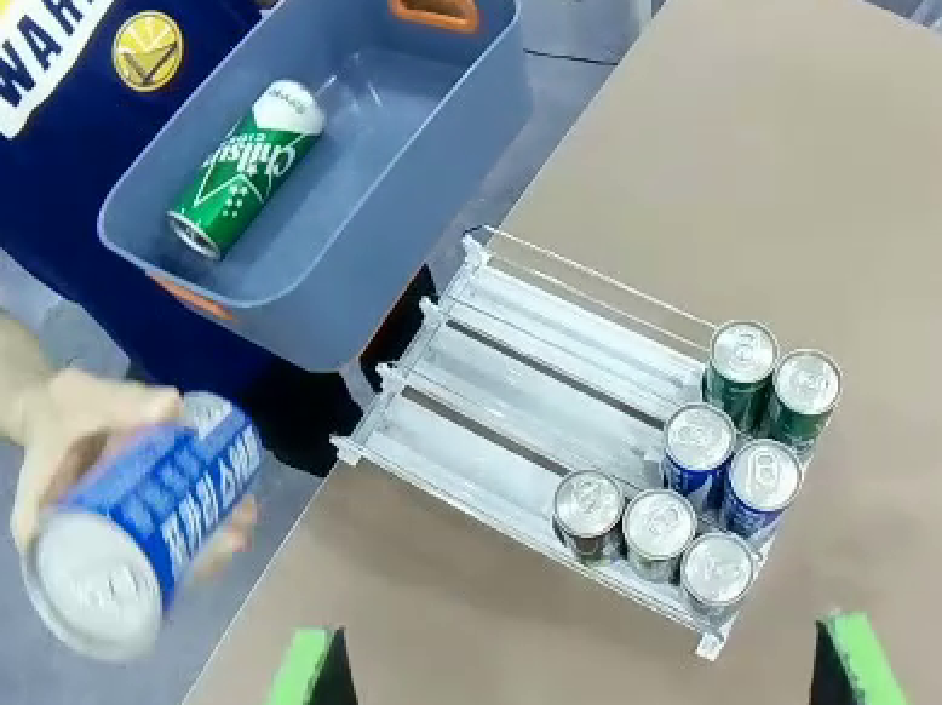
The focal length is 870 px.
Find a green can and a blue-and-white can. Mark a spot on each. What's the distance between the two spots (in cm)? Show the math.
Green can: at (277, 134), depth ~ 59.3 cm
Blue-and-white can: at (696, 437), depth ~ 61.4 cm
Gap across the image ~ 37.3 cm
Depth gap = 61.4 - 59.3 = 2.1 cm
Total distance = sqrt(gap across the image**2 + depth gap**2) = sqrt(37.3**2 + 2.1**2) = 37.4 cm
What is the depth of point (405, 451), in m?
0.774
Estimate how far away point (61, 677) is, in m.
1.562
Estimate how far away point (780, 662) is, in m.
0.680
